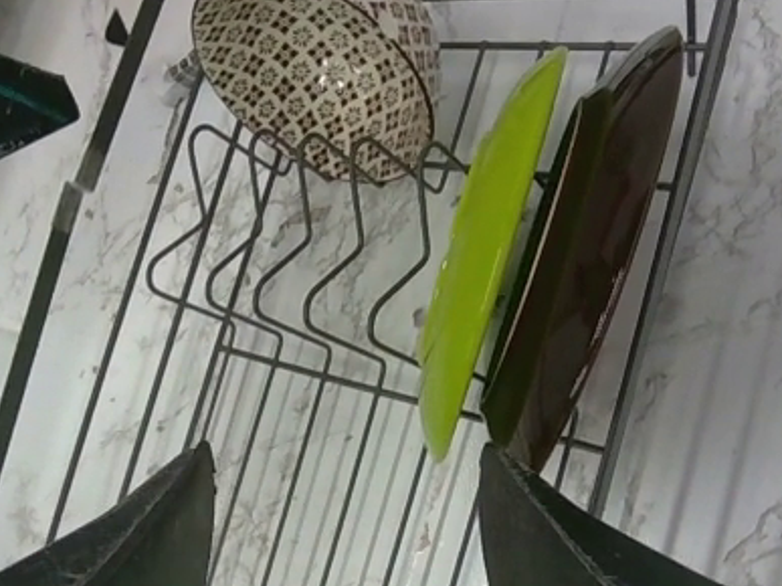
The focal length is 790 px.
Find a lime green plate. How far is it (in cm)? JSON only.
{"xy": [496, 186], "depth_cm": 22.3}
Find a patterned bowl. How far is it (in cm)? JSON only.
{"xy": [312, 35], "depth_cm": 32.7}
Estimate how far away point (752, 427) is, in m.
0.298
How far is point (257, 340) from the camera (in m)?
0.429
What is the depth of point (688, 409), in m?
0.311
